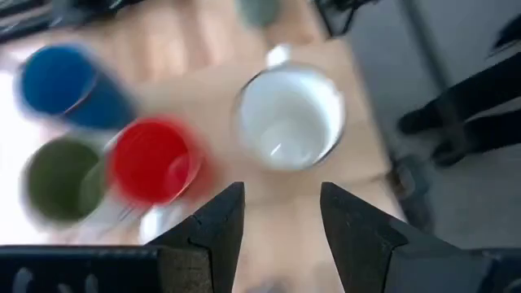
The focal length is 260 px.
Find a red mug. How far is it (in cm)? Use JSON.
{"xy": [156, 155], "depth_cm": 26.3}
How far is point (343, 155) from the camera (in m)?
0.330
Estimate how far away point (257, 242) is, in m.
0.356
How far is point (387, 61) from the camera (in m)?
1.268
